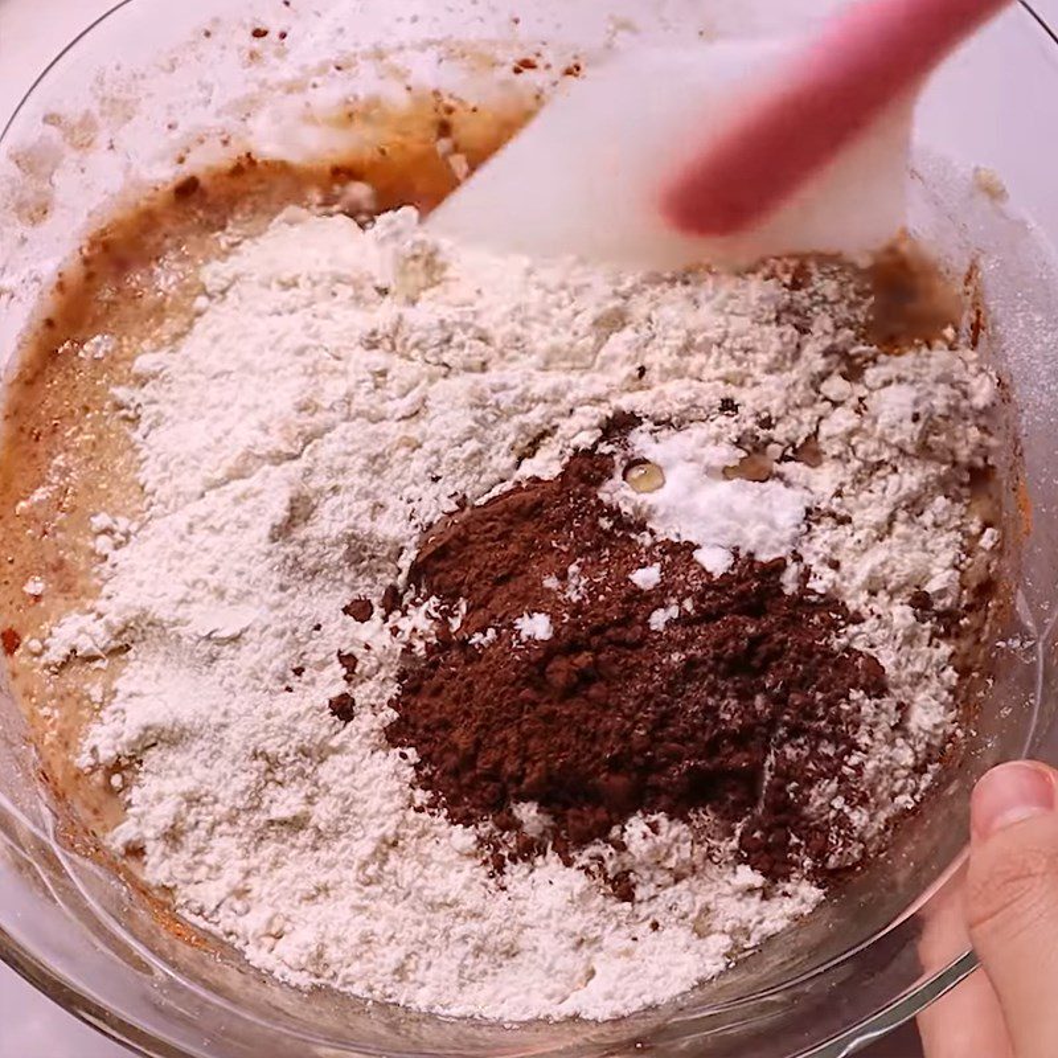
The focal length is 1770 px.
### What's the end-to-end length of the white spatula head in inches?
Estimated 3.5 inches.

### Tell me the distance between the white spatula head at pixel (x=644, y=148) and the cocoa powder mound at pixel (x=622, y=680). (Unit: inches)
About 4.1 inches apart.

